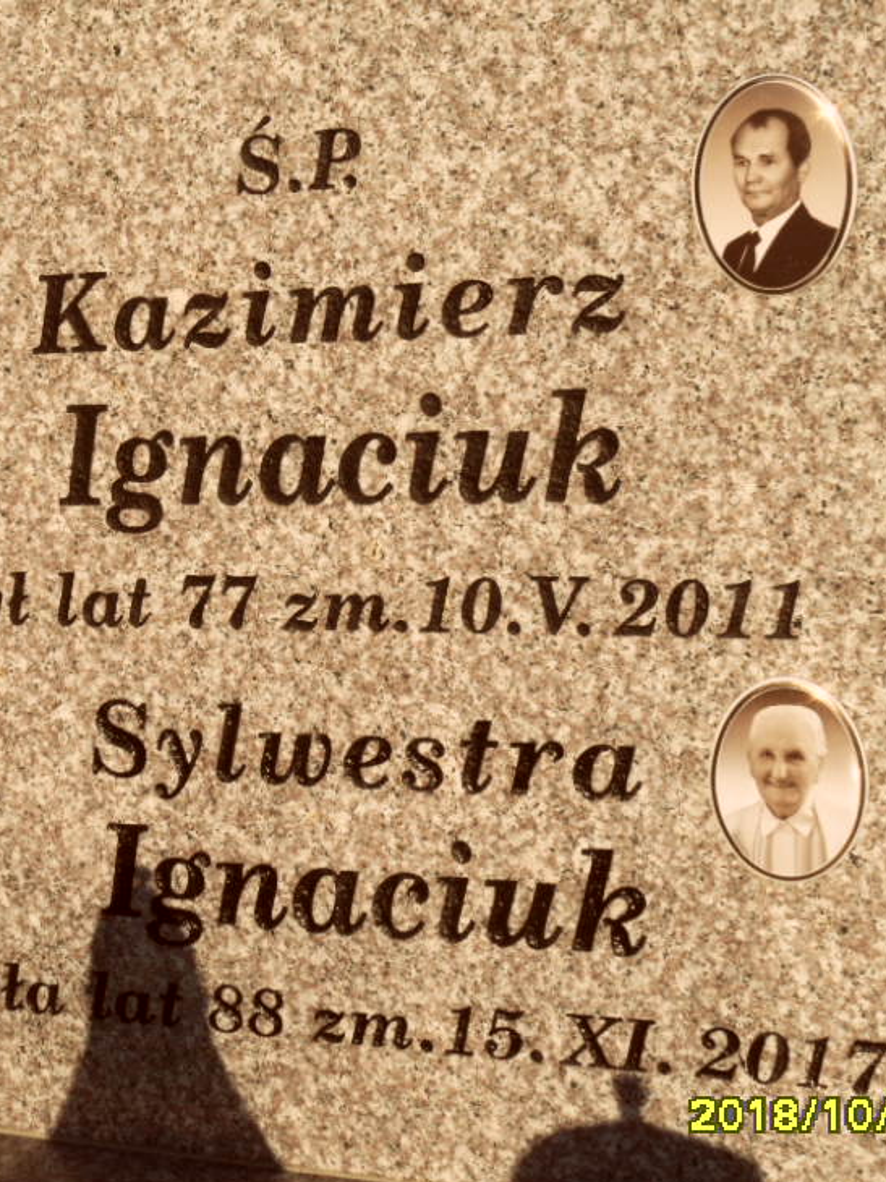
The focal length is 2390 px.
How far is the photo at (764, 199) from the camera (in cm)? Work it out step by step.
Opposite edges: (774, 76), (774, 294)
Actual span ≈ 12.0 cm
Span in the image = 294 − 76 = 218 px
Depth = focal length × actual span ÷ span in the image = 2390 × 12.0 ÷ 218 = 131.6 cm
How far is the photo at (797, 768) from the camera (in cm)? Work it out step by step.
Opposite edges: (785, 679), (785, 879)
Actual span ≈ 11.6 cm
Span in the image = 879 − 679 = 200 px
Depth = focal length × actual span ÷ span in the image = 2390 × 11.6 ÷ 200 = 138.6 cm
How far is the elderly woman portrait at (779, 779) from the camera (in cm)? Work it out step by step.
Opposite edges: (787, 680), (787, 879)
Actual span ≈ 11.5 cm
Span in the image = 879 − 680 = 199 px
Depth = focal length × actual span ÷ span in the image = 2390 × 11.5 ÷ 199 = 138.1 cm
